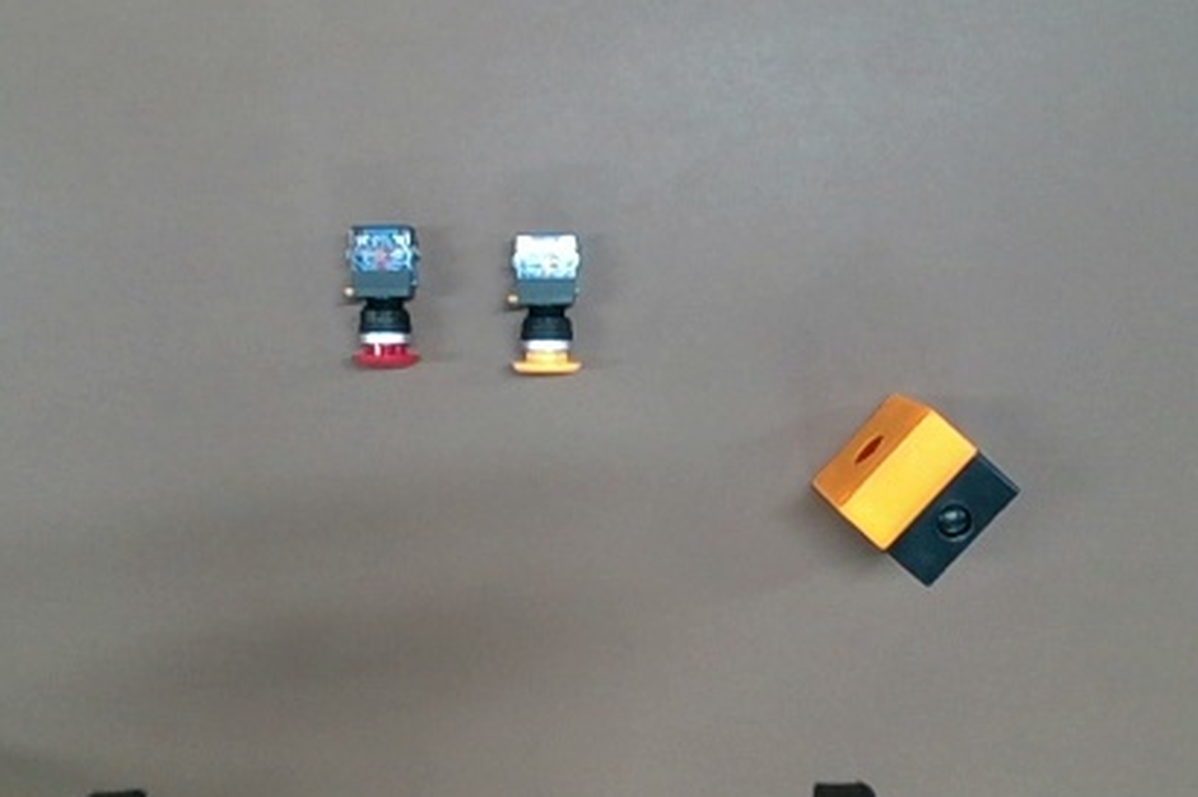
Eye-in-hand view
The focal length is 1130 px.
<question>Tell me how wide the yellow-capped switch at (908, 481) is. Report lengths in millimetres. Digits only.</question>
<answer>83</answer>
